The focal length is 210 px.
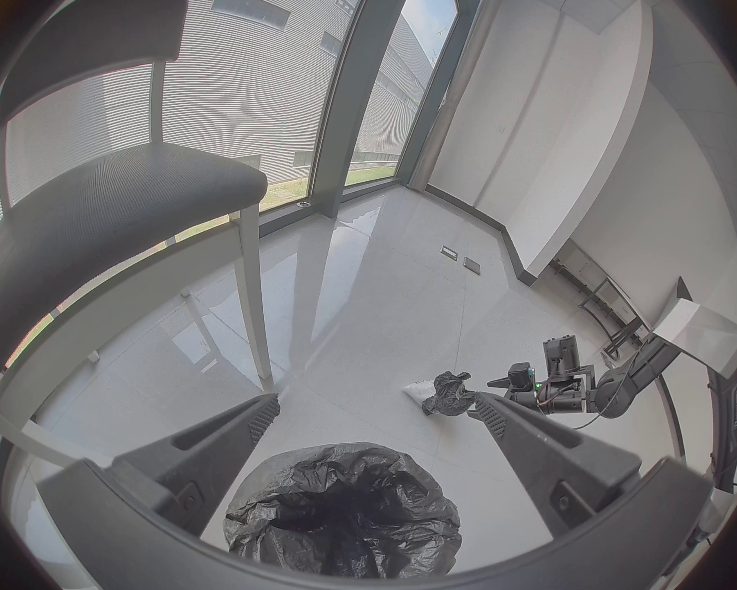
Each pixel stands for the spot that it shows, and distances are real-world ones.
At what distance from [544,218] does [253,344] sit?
199.5 cm

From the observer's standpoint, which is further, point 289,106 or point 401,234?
point 401,234

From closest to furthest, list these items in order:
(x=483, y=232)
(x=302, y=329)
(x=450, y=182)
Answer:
(x=302, y=329) < (x=483, y=232) < (x=450, y=182)

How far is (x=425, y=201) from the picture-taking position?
2.024 metres

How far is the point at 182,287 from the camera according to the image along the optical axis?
0.531ft

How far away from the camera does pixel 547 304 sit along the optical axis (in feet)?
4.215

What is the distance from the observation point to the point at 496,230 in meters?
2.234

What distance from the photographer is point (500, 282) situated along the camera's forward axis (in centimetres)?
123.8

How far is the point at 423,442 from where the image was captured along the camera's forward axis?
0.453m

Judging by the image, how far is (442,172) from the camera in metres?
2.182

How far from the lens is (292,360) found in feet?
1.674

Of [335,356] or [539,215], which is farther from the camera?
[539,215]

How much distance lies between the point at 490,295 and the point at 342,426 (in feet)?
3.306

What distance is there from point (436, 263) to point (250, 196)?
41.59 inches

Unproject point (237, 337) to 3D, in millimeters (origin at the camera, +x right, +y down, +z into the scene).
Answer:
(-346, 112, 499)

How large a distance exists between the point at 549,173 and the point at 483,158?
2.437 feet

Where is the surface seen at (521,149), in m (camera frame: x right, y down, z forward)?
(1.660, -1.576, 1.685)

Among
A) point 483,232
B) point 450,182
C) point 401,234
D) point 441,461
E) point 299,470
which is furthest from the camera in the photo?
point 450,182

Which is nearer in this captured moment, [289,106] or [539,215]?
[289,106]

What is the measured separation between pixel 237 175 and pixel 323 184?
38.03 inches

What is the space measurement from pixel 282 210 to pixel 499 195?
2.386 meters

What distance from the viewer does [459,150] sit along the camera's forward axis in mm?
1974

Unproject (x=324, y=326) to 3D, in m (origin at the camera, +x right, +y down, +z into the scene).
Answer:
(-0.129, 0.094, 0.616)
